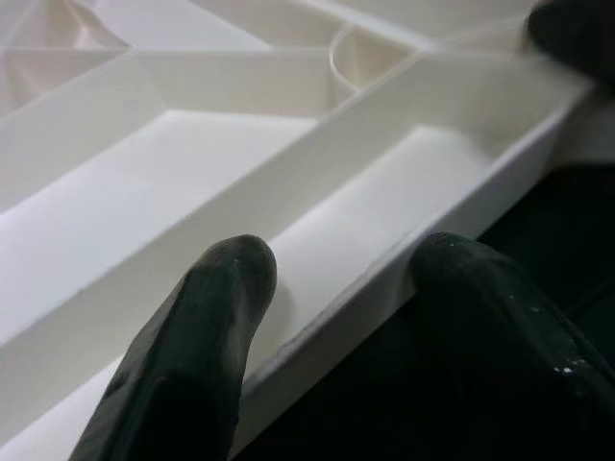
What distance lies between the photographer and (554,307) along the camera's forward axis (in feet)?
0.21

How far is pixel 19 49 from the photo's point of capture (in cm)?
20.0

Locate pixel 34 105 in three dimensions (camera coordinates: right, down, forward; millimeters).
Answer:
(-116, -53, 164)

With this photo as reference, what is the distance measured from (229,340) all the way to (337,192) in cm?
8.2

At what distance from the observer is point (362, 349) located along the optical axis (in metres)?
0.11

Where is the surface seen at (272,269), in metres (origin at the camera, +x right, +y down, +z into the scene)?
(-0.009, 0.009, 0.093)

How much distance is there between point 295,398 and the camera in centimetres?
10.0

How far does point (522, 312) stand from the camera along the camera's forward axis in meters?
0.06

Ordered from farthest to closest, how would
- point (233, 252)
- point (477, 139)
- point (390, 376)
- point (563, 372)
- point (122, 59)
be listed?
point (122, 59) → point (477, 139) → point (390, 376) → point (233, 252) → point (563, 372)

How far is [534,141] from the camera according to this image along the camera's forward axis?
0.10m

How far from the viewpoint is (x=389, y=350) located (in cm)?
10.6

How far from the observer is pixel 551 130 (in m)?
0.10

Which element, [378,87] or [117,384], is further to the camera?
[378,87]

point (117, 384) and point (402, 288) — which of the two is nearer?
point (117, 384)

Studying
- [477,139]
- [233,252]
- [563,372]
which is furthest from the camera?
[477,139]

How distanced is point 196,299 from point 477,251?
5.6 cm

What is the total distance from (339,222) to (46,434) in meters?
0.10

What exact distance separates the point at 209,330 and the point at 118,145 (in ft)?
0.52

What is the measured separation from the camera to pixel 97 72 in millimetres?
171

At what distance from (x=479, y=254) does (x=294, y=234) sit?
6.4 cm

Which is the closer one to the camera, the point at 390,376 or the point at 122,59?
the point at 390,376

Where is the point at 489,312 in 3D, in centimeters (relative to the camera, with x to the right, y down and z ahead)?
(3.1, 1.4, 6.7)

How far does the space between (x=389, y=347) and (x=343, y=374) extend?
15 mm
